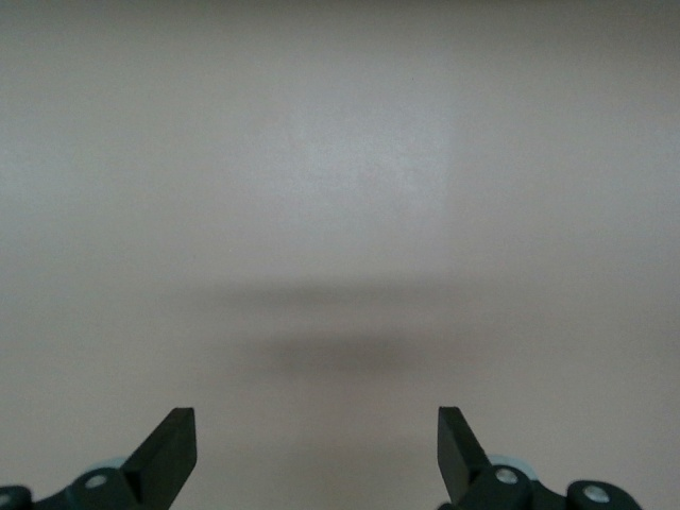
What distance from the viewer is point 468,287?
0.53 m

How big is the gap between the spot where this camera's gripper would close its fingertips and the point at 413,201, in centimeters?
39.1

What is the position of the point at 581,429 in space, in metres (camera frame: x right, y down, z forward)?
(0.317, 0.226, 0.543)

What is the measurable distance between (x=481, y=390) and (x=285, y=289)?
29.0 cm

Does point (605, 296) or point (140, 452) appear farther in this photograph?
point (605, 296)

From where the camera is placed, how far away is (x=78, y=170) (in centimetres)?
52.0

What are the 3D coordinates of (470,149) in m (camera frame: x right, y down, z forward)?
(0.158, -0.137, 0.510)

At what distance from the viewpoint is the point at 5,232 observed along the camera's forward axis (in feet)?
1.74

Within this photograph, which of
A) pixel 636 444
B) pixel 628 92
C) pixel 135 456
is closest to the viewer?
pixel 135 456

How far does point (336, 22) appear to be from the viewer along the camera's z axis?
1.631 ft

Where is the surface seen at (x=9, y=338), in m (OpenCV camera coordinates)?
(-0.444, 0.105, 0.543)

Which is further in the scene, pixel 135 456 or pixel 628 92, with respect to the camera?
pixel 628 92

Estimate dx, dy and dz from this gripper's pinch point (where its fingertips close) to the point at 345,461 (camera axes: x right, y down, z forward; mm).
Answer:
(14, 210, 387)

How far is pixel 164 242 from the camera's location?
52.8cm

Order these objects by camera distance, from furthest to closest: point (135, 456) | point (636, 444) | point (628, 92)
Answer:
point (636, 444) > point (628, 92) > point (135, 456)

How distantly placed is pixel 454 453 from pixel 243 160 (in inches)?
18.09

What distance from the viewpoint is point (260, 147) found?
20.20 inches

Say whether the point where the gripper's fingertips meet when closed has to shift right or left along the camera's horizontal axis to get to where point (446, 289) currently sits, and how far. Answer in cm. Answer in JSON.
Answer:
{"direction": "right", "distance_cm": 14.3}

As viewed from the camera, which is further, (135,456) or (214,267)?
(214,267)

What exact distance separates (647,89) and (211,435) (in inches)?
27.88

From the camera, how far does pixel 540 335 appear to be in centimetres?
53.2

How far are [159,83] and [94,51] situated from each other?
90 mm

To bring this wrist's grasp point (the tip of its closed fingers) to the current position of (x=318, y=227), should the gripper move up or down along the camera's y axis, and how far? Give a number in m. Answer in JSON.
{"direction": "up", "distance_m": 0.102}

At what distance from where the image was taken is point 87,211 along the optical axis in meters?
0.53

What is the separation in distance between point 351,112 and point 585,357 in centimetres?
43.7

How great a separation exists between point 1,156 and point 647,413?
2.957ft

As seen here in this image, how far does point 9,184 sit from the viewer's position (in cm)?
52.3
